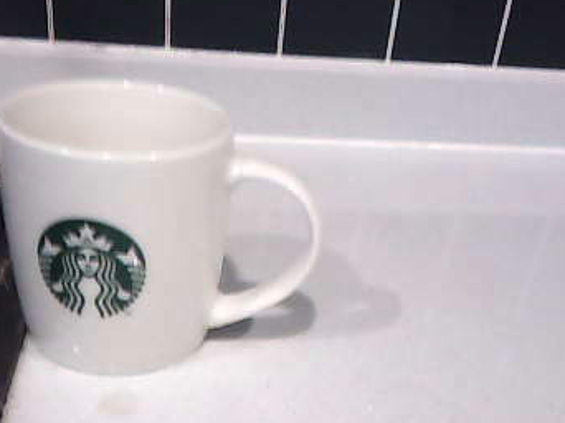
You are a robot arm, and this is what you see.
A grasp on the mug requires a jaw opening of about 111 mm.
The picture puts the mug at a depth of 256 mm.
